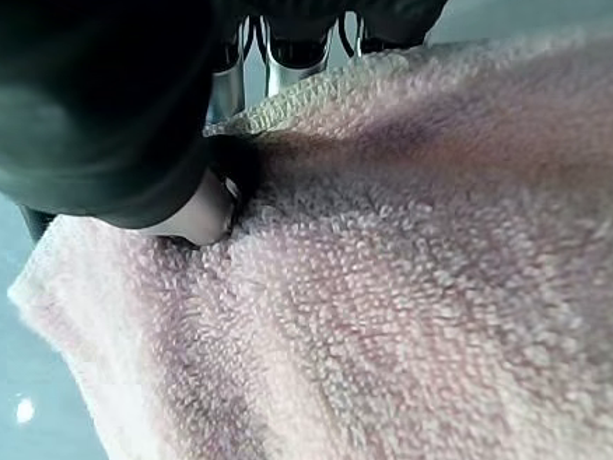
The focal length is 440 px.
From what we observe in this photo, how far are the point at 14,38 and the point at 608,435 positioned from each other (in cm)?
12.6

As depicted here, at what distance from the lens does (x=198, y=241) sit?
80 millimetres

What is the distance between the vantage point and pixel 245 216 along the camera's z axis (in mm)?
85

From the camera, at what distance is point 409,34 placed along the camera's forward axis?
3.68 inches

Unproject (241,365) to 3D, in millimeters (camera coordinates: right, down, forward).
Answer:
(-13, 27, 85)

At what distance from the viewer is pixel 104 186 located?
0.073 meters

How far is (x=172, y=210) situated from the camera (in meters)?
0.089

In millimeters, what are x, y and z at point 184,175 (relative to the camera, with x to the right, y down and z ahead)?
(-24, -11, 83)

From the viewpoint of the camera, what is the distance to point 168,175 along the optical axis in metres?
0.079

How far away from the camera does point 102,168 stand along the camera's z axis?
0.226 ft

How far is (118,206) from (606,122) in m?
0.125

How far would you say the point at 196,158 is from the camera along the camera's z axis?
84 mm

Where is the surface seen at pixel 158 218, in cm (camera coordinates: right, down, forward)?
(-3.1, -0.2, 8.9)

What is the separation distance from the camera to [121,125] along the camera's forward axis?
64mm
